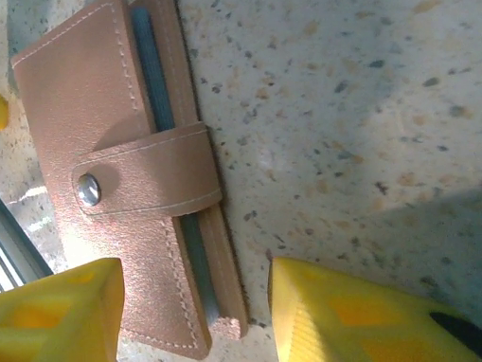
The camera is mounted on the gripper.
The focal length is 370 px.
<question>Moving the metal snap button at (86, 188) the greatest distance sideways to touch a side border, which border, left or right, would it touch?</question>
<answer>right</answer>
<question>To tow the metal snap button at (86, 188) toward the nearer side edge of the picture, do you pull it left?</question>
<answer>yes</answer>
